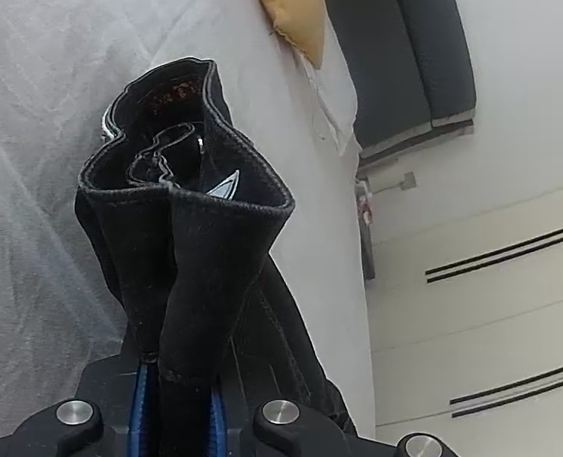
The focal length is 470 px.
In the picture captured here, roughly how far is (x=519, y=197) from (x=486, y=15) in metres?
1.019

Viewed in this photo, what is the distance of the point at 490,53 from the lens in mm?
2030

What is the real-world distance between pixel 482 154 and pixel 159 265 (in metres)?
2.516

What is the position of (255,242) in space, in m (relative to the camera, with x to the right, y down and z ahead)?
(-0.005, 0.002, 0.082)

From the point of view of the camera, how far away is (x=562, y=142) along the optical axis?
2212mm

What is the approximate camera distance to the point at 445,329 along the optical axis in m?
2.118

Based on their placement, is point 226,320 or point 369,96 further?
point 369,96

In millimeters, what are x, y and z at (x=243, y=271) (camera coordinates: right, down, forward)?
(-7, 8, 84)

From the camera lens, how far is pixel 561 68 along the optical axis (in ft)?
6.593

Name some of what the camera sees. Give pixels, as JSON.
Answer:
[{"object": "black pants", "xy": [191, 246]}]

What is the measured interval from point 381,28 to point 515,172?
1110 mm

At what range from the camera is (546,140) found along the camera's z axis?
2.219m

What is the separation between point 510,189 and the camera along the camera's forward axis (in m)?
2.397

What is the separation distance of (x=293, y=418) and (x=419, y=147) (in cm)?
239.6

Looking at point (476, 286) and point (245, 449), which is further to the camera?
point (476, 286)

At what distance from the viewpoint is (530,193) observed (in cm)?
239.3

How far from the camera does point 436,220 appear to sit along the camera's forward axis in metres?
2.545

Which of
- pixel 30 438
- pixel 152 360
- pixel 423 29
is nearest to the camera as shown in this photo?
pixel 30 438
